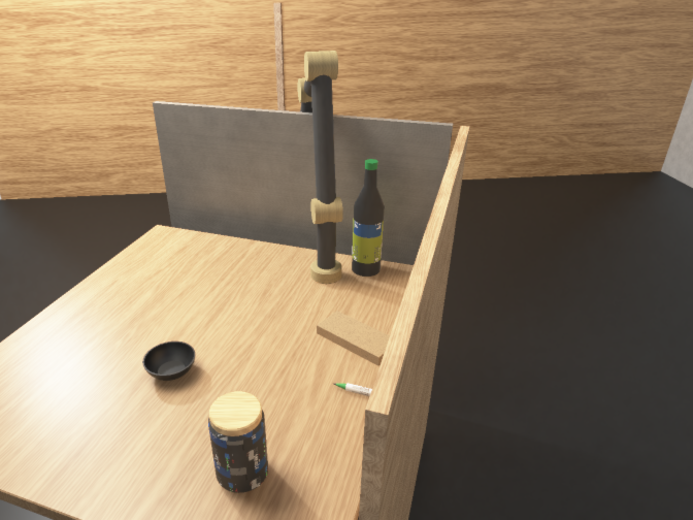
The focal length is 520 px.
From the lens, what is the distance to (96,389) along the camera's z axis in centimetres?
98.4

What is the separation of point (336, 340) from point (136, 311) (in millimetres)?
489

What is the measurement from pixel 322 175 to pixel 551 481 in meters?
1.13

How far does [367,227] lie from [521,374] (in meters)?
1.03

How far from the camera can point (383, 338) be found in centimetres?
111.5

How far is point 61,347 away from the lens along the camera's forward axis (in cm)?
108.8

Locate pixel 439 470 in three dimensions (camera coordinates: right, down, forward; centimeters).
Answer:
(27.9, 63.5, 160.1)

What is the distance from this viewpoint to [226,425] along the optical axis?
743 mm

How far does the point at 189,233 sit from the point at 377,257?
599 millimetres

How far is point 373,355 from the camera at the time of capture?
1.07 metres

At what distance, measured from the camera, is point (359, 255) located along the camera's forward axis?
1349mm

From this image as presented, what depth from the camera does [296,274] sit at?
1.37 metres

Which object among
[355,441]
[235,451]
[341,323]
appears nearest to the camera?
[235,451]

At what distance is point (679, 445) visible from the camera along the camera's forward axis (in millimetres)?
1733

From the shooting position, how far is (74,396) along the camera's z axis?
38.01 inches

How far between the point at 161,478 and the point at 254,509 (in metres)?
0.17

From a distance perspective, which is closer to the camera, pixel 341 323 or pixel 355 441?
pixel 355 441

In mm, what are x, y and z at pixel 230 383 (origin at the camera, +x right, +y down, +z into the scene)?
(-229, 243, 1015)

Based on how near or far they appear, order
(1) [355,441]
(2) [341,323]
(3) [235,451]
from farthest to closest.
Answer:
(2) [341,323] → (1) [355,441] → (3) [235,451]

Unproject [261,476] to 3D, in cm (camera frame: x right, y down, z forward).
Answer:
(-13.3, 33.9, 81.0)

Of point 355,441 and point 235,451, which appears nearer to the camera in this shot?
point 235,451

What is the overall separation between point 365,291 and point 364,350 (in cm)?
25.5
